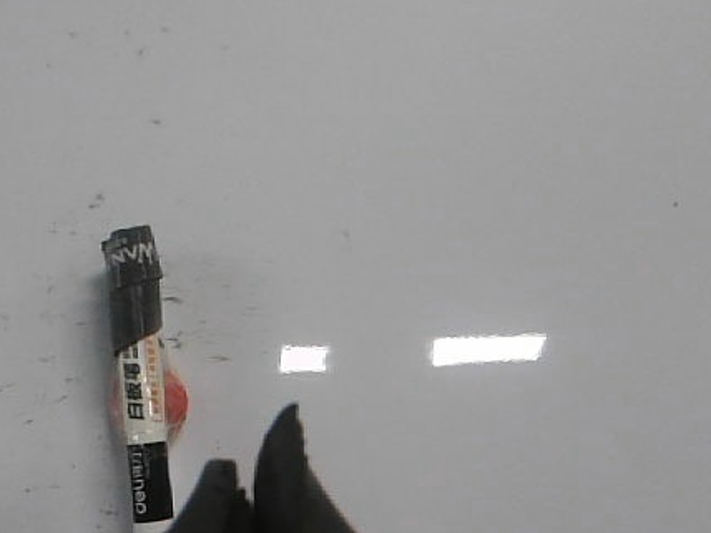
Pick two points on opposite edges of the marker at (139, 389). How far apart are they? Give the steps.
True size ≈ 1.7 cm
Endpoints: (119, 392), (165, 387)
Size in the image = √((165 - 119)² + (392 - 387)²) = 46 px
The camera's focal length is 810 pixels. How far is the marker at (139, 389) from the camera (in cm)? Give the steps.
Depth = focal length × true size / size in the image = 810 × 1.7 / 46 = 29.9 cm
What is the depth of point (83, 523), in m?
0.319
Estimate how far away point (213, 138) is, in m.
0.335
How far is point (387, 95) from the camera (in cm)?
34.1
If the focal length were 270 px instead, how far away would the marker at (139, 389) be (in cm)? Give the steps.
Depth = focal length × true size / size in the image = 270 × 1.7 / 46 = 10.0 cm
